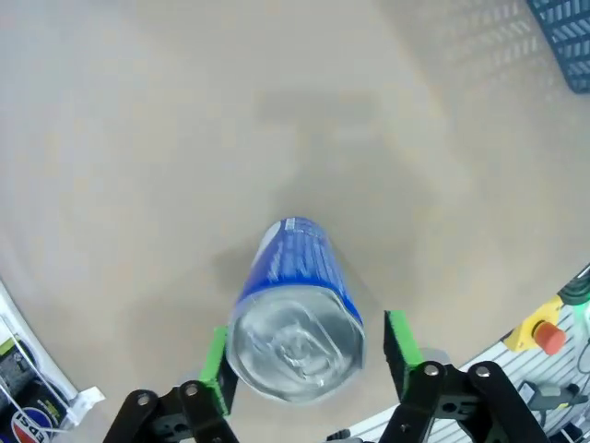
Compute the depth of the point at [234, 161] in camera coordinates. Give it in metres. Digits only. 0.227
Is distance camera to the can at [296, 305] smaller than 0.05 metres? Nope.
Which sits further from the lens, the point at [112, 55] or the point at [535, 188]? point at [535, 188]
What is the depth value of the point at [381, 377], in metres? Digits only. 0.276
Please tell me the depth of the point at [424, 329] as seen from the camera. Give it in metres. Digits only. 0.266
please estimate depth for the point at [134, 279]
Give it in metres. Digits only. 0.245
